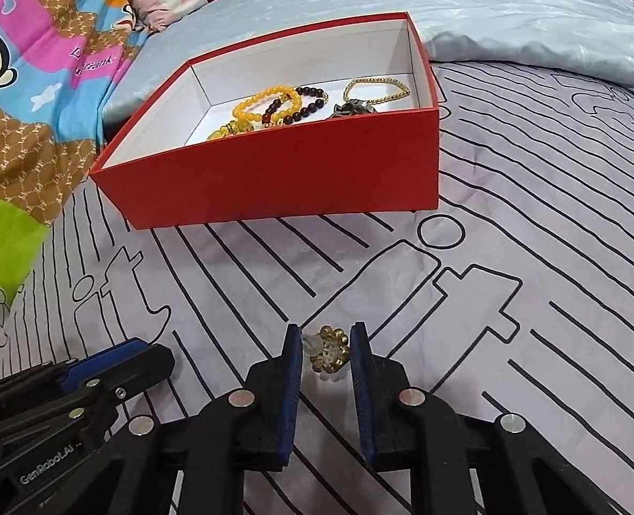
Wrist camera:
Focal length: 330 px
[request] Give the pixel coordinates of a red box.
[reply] (283, 178)
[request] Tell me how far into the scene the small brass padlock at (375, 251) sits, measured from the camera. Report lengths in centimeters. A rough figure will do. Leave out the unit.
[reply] No small brass padlock in this image
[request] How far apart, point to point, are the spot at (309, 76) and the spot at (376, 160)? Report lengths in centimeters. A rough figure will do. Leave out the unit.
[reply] 20
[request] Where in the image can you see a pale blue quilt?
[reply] (512, 8)
